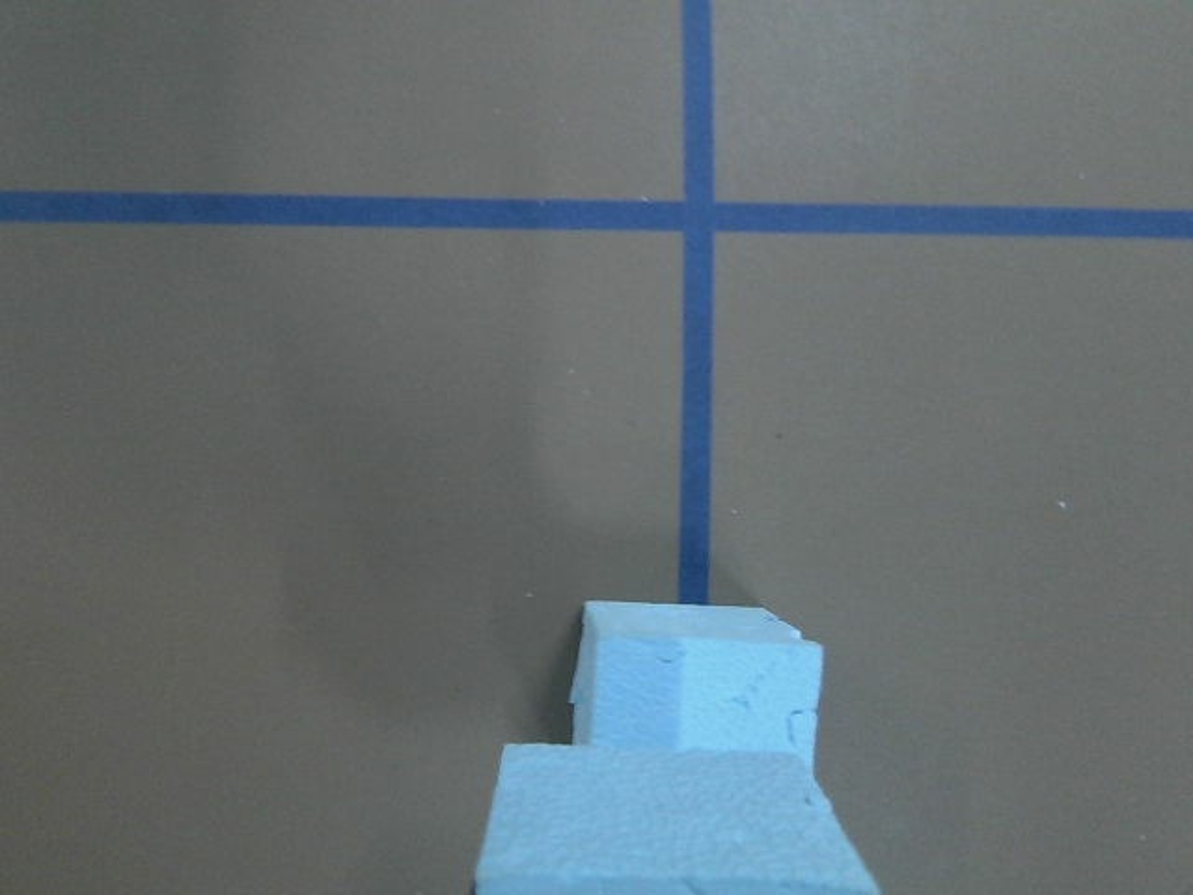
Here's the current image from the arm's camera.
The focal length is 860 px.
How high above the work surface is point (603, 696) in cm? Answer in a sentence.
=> Point (603, 696) is 6.1 centimeters above the work surface.
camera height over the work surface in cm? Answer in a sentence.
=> The camera is 28.1 centimeters above the work surface.
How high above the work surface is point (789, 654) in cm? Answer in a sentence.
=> Measured up from the work surface, point (789, 654) is at 6.2 centimeters.
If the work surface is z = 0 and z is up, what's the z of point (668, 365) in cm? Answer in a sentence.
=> Point (668, 365) is 0.0 centimeters above the work surface.
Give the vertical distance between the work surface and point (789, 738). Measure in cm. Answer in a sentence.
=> Point (789, 738) is 6.2 centimeters above the work surface.
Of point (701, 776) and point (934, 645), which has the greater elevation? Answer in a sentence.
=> Of point (701, 776) and point (934, 645), point (701, 776) is higher.
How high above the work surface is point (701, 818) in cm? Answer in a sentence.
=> Relative to the work surface, the height of point (701, 818) is 13.9 centimeters.
